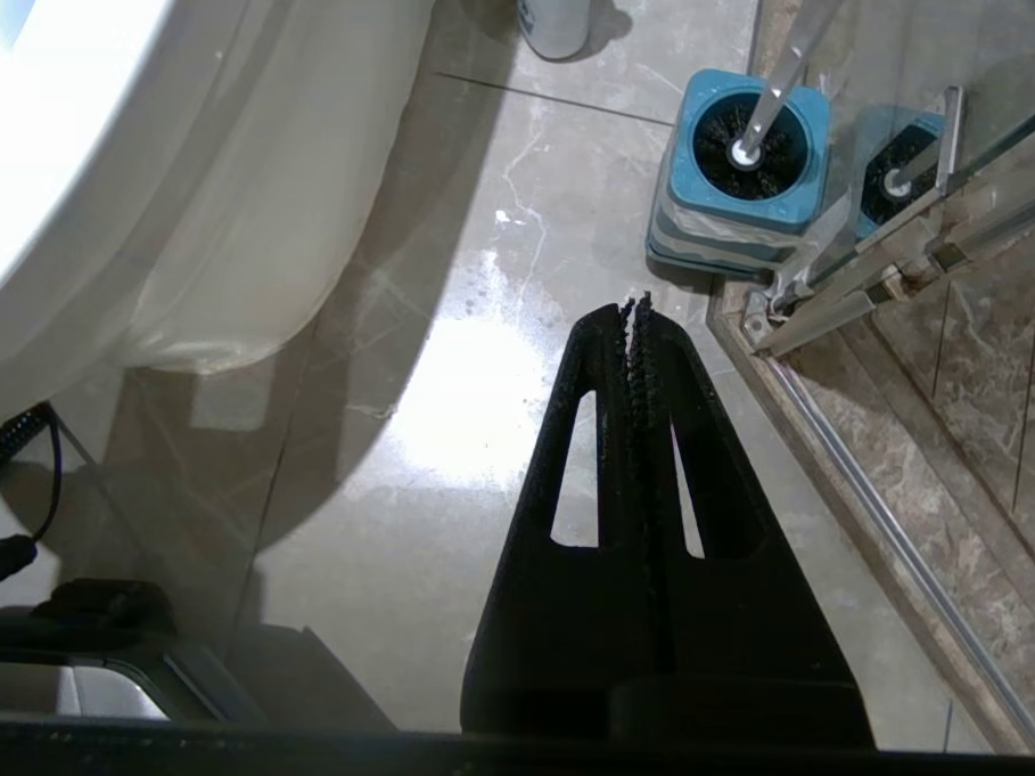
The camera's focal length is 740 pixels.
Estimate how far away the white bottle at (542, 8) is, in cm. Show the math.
Physical span ≈ 5.9 cm
Edges: (517, 8), (590, 8)
Span in the image = 590 - 517 = 73 px
Distance from the camera = focal length · physical span / span in the image = 740 · 5.9 / 73 = 59.8 cm
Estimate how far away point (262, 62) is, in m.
0.33
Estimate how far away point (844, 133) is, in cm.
45.7
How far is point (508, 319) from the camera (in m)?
0.62
